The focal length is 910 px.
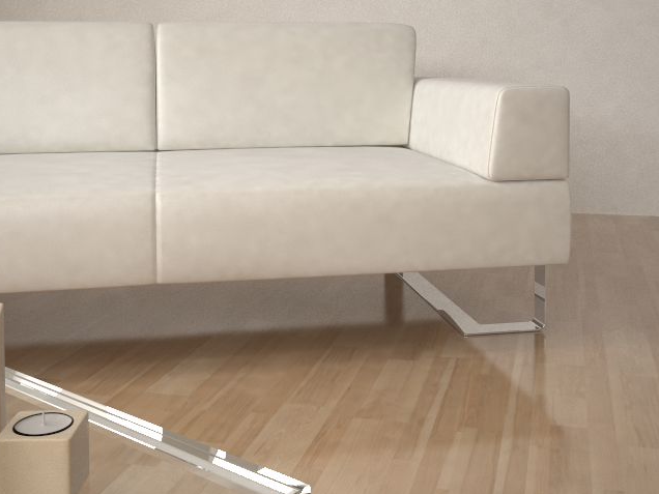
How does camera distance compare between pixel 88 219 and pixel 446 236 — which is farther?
pixel 446 236

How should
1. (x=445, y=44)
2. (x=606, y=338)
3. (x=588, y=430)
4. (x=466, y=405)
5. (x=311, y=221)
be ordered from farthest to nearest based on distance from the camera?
(x=445, y=44) → (x=606, y=338) → (x=311, y=221) → (x=466, y=405) → (x=588, y=430)

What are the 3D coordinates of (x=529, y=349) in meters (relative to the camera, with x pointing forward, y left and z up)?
(2.05, -0.44, -0.22)

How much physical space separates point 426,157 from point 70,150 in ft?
3.00

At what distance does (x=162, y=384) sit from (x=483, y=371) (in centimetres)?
65

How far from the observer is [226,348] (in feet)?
6.79

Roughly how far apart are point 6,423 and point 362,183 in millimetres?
1013

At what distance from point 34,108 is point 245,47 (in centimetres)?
57

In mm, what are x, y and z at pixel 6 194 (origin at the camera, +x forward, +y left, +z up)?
(1773, 626, 103)

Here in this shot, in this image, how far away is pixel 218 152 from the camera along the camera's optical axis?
2291mm

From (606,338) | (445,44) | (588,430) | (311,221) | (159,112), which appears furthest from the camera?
(445,44)

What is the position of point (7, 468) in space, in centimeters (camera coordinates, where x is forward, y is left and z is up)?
(84, 28, -19)

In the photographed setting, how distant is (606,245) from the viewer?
3085mm

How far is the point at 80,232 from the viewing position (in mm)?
1790

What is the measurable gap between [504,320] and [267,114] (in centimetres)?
81

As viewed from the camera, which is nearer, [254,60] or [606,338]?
[606,338]

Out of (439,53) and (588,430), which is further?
(439,53)

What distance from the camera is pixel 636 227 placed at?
3400mm

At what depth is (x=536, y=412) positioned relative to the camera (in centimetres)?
170

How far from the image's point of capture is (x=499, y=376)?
1.89 metres

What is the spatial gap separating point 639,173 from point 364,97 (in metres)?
1.62

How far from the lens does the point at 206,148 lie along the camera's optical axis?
2407mm

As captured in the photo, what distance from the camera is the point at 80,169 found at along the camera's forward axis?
1.97 m
